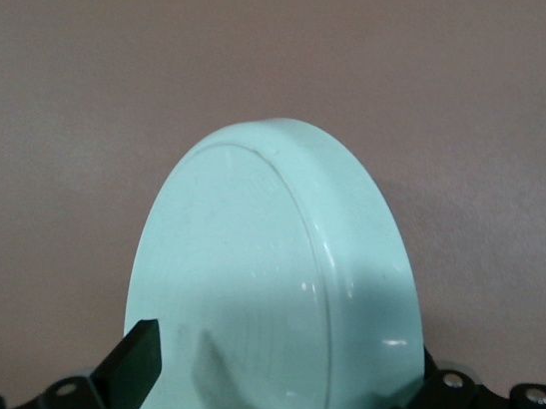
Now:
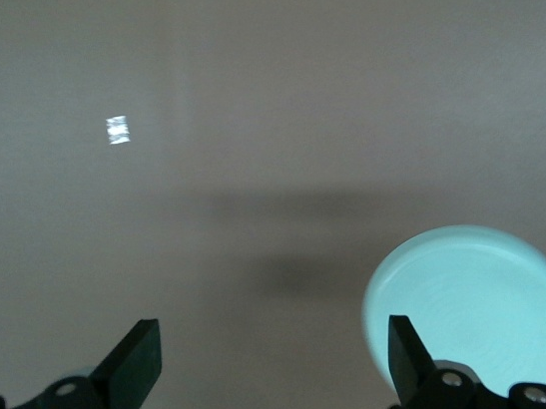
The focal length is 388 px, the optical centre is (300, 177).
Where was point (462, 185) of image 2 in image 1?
[161, 82]
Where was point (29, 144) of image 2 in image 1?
out of view
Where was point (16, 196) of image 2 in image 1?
out of view
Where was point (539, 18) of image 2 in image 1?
out of view
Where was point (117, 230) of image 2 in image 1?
out of view
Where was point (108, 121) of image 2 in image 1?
out of view
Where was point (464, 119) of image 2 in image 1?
[184, 8]
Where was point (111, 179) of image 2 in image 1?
out of view
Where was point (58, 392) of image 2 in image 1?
on the gripper
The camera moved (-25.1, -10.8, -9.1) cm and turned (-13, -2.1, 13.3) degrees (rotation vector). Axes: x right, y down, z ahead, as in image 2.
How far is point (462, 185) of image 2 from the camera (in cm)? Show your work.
Match in image 1: (161, 82)
Lens distortion: small
Without the rotation = (161, 82) rotated by (13, 2.1, -13.3) degrees = (137, 21)
Disparity in x = 137 - 462 = -325 px
Pixels from centre = 137 - 300 = -163 px
Depth = (focal length * move right - pixels from centre * move ahead) / disparity = (388 * (-25.1) - (-163) * (-9.1)) / (-325) = (-9738.8 - 1483.3) / (-325) = -11222.1 / (-325) = 34.5 cm
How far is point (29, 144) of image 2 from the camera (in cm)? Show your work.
Match in image 1: out of view, so can't triangulate
Depth by eye ~ 47.6 cm
